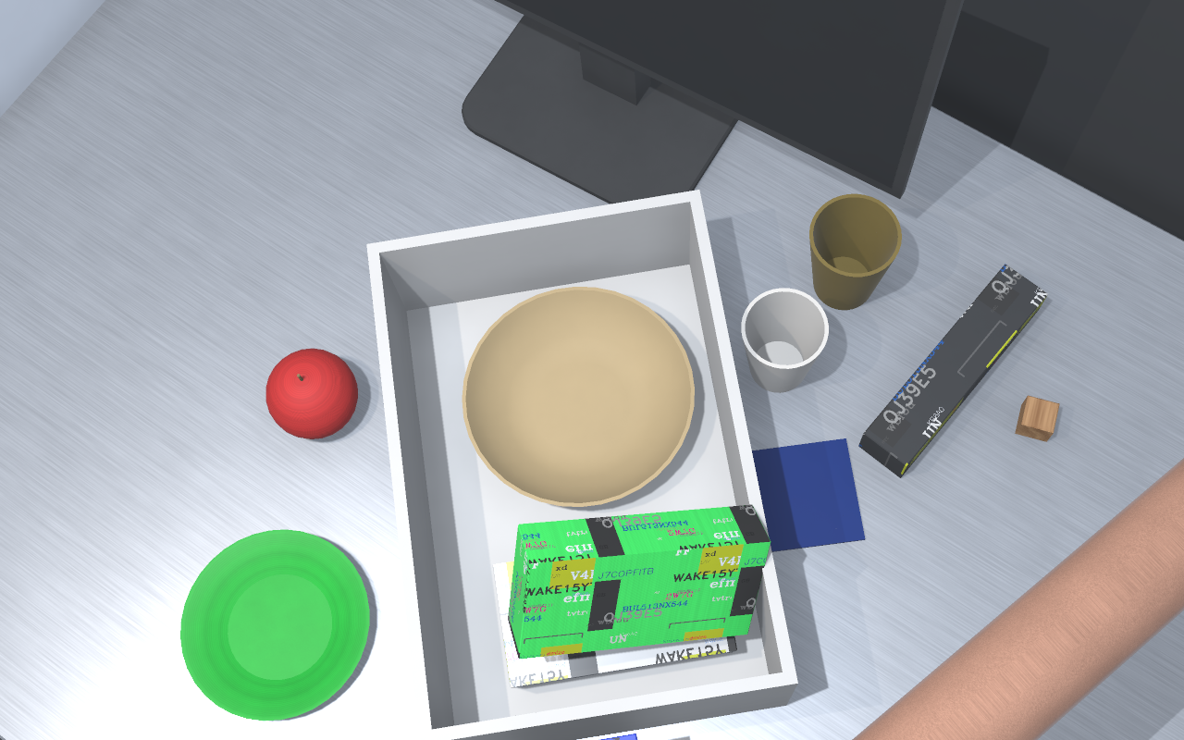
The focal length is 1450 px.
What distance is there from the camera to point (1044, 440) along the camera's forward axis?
115.1 cm

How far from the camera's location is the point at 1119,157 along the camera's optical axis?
3.939ft

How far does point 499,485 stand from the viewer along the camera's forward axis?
116.5cm

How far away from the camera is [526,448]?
1.167 meters

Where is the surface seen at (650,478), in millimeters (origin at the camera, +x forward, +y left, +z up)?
(1120, -45, -84)

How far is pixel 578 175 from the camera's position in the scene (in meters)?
1.249

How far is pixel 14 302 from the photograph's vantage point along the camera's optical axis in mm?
1250

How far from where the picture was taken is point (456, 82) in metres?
1.300

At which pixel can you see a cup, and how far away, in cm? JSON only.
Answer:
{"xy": [783, 338], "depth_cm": 118.6}

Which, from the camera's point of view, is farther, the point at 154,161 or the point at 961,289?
the point at 154,161

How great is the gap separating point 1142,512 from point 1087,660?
0.068m

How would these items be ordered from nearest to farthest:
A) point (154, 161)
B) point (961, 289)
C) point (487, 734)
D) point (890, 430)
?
point (487, 734) < point (890, 430) < point (961, 289) < point (154, 161)

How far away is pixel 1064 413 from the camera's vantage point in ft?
3.808

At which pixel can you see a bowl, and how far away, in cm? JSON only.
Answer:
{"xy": [578, 396], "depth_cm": 118.3}

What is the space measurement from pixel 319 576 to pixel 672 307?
1.184ft

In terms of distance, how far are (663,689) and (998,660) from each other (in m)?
0.573

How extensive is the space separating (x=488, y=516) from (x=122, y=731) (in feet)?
1.069

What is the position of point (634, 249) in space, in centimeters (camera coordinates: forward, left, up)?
(117.7, -3.4, 9.8)

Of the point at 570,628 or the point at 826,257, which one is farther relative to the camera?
the point at 826,257
